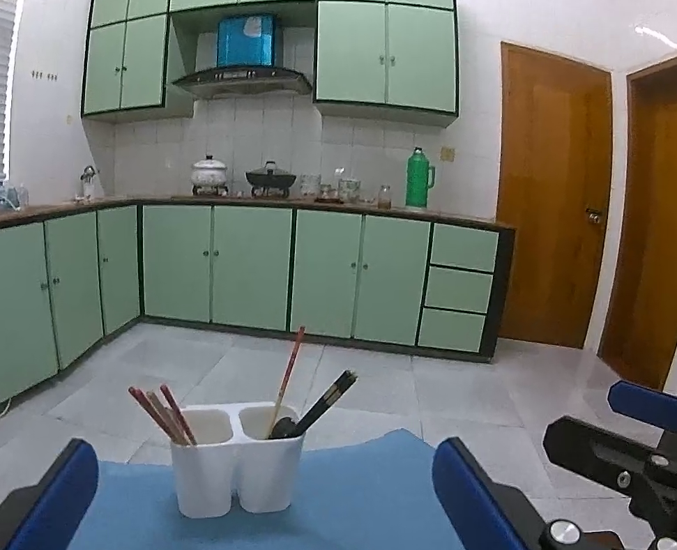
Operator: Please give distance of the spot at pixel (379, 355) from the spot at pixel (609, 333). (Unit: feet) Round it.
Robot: 6 feet
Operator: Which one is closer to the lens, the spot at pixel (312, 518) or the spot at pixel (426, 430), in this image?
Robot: The spot at pixel (312, 518)
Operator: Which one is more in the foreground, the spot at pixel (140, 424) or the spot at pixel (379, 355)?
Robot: The spot at pixel (140, 424)
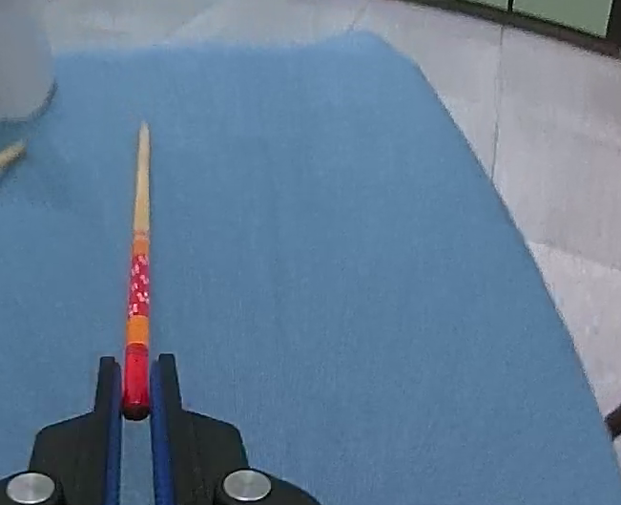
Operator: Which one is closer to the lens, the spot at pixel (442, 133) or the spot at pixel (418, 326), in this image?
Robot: The spot at pixel (418, 326)
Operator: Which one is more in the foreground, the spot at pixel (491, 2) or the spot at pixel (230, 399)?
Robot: The spot at pixel (230, 399)
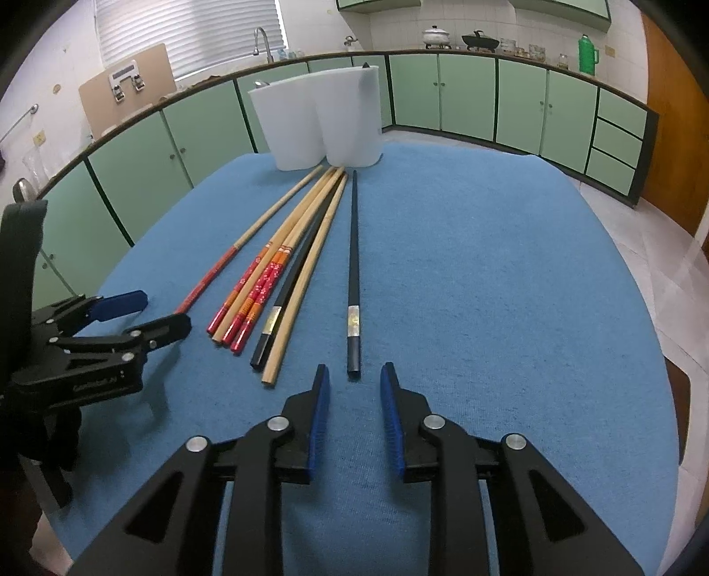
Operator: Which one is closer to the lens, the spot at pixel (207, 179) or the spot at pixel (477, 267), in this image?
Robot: The spot at pixel (477, 267)
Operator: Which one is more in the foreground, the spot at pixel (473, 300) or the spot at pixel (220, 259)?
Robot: The spot at pixel (473, 300)
